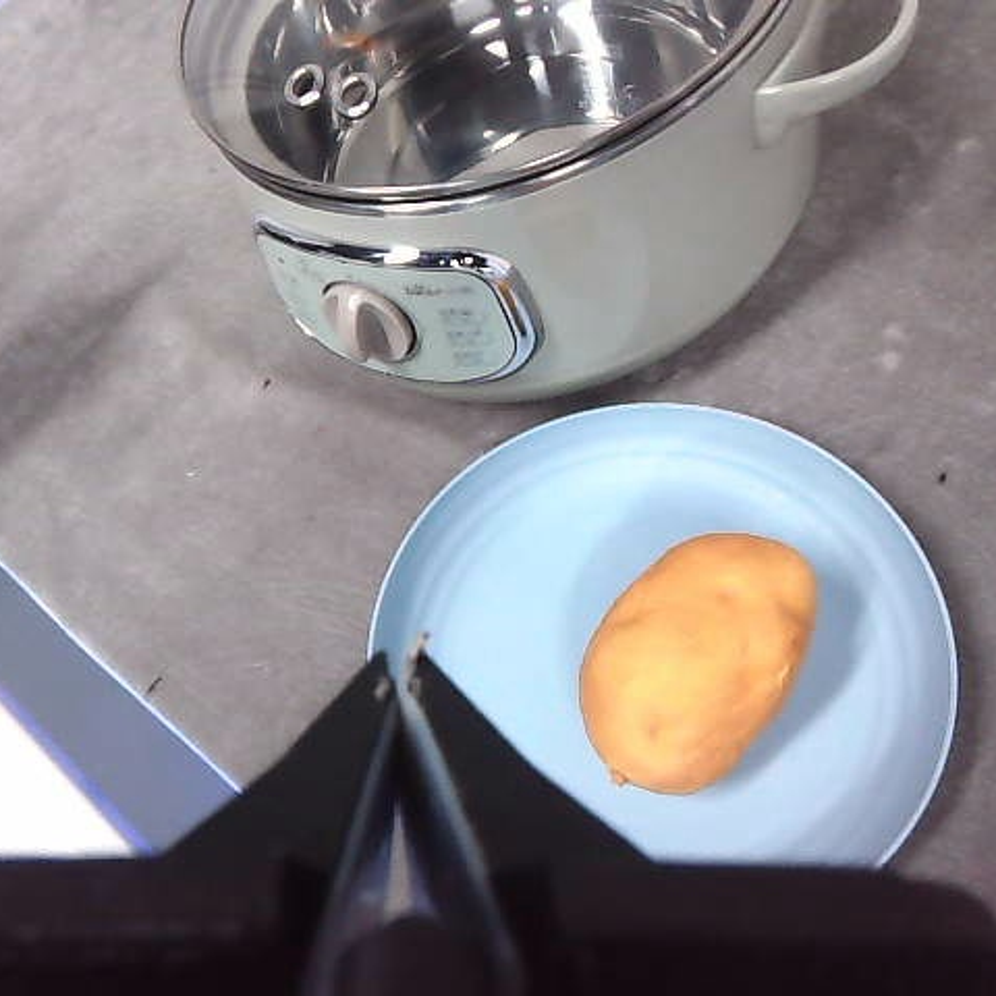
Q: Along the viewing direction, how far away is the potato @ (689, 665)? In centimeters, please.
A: 28.7 centimeters
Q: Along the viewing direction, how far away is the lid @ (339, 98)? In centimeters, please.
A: 42.6 centimeters
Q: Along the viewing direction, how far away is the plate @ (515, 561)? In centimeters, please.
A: 38.0 centimeters
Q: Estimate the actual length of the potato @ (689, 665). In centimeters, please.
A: 9.1 centimeters
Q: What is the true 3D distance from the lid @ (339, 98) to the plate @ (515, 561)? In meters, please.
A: 0.225 meters
